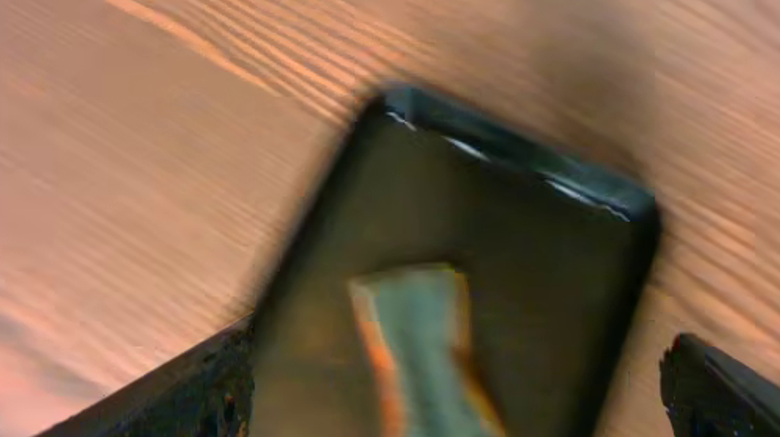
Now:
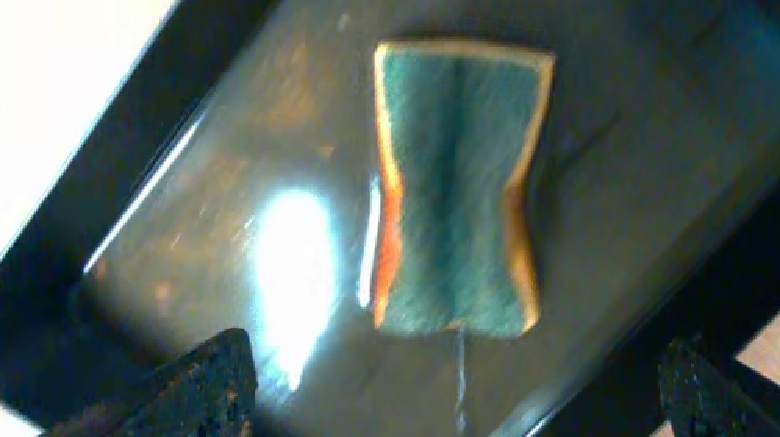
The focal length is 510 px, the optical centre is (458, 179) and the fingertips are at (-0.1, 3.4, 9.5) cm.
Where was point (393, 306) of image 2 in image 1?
out of view
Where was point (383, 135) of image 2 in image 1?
[367, 334]
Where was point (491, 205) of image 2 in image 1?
[440, 357]
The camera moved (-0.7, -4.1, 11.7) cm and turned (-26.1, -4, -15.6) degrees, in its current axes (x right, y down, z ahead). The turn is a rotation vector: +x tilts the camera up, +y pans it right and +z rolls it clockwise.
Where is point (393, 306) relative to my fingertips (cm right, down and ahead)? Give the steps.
Match in image 1: out of view, so can't triangulate
Estimated depth ≈ 16.5 cm
Right of the camera = (x - centre x) × depth / focal length = (393 - 458) × 16.5 / 510 = -2.1 cm
Down from the camera = (y - centre y) × depth / focal length = (306 - 179) × 16.5 / 510 = 4.1 cm
From the fingertips = (right, down, depth) - fingertips = (-2.1, 4.1, 16.5) - (-0.1, 3.4, 9.5) = (-2.0, 0.7, 7.0) cm
Would closing now pinch that exact spot? no
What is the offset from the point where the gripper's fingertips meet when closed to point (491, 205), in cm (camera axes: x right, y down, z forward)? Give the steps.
Match in image 1: (440, 357)
Lens distortion: small
Without the rotation = (440, 357) rotated by (26.1, 4, 15.6) degrees = (462, 114)
Parallax in y = 114 - 205 = -91 px
Pixels from centre = 114 - 179 = -65 px
Depth = (focal length × move down - pixels from centre × move ahead) / parallax = (510 × (-4.1) - (-65) × 11.7) / (-91) = (-2091 - (-760.5)) / (-91) = -1330.5 / (-91) = 14.6 cm
Right of the camera = (x - centre x) × depth / focal length = (491 - 458) × 14.6 / 510 = 0.9 cm
Down from the camera = (y - centre y) × depth / focal length = (205 - 179) × 14.6 / 510 = 0.7 cm
From the fingertips = (right, down, depth) - fingertips = (0.9, 0.7, 14.6) - (-0.1, 3.4, 9.5) = (1.0, -2.7, 5.1) cm
Would closing now pinch that exact spot? no
